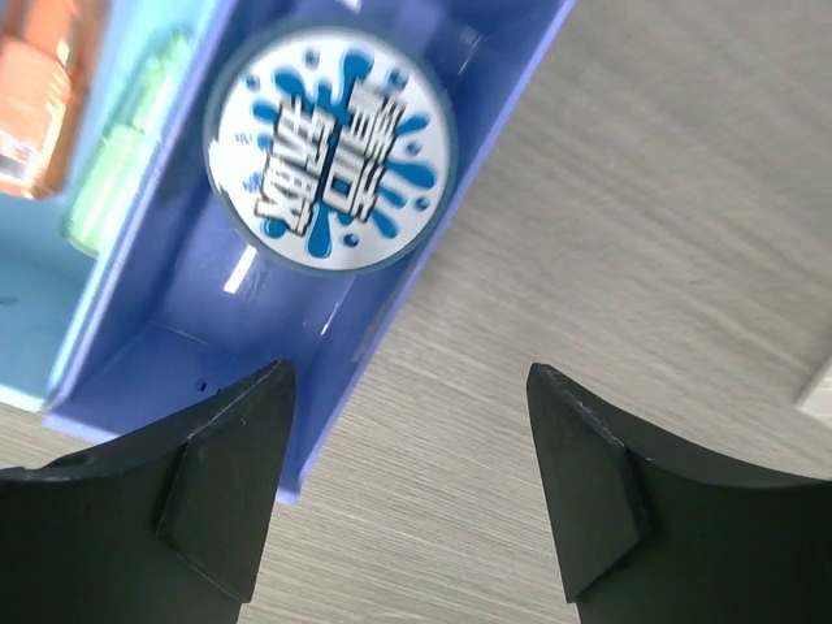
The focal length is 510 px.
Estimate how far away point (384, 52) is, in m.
0.126
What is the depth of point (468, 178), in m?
0.142
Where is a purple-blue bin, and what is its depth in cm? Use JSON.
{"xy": [169, 337], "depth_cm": 20.7}
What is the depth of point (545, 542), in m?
0.279
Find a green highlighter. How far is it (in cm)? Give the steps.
Location: (102, 195)
Opposite edges: (78, 249), (180, 32)
Apparent size = sqrt((180 - 78)^2 + (249 - 32)^2) = 240 px
Actual size: about 8.6 cm
Distance from the camera = focal length * actual size / apparent size = 510 * 8.6 / 240 = 18.3 cm
